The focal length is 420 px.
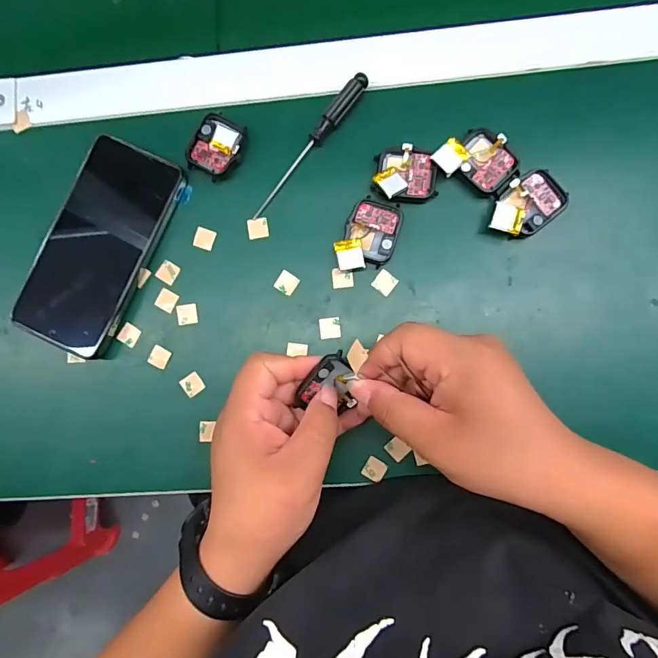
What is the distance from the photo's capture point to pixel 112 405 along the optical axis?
1.078 ft

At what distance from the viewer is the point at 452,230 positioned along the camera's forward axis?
1.029 feet

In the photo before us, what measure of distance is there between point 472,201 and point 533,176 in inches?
1.75

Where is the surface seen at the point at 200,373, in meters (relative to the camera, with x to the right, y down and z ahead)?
(-0.099, 0.034, 0.325)

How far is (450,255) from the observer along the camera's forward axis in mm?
315

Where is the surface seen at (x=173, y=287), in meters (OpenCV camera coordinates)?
(-0.121, -0.032, 0.329)

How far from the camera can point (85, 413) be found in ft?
1.08

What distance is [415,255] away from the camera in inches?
12.46

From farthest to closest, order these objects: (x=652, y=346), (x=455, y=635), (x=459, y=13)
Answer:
(x=459, y=13)
(x=652, y=346)
(x=455, y=635)

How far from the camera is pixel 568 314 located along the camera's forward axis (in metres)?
0.31

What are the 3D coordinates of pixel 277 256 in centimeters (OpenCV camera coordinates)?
(-4.0, -5.6, 32.5)

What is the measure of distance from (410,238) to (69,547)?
3.294 ft

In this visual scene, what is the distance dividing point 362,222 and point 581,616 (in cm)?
26.9

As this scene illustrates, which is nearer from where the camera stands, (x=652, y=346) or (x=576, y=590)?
(x=576, y=590)

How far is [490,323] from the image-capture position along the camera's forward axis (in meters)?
0.31

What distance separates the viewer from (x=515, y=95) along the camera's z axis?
0.31 meters

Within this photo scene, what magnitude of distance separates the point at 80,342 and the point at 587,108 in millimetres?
419

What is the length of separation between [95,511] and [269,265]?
0.92m

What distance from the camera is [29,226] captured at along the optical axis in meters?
0.36

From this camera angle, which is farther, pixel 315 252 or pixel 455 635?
pixel 315 252

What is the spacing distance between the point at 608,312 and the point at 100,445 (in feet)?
1.29

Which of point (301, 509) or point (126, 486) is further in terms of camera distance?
point (126, 486)

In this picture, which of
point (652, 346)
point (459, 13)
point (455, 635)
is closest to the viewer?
point (455, 635)
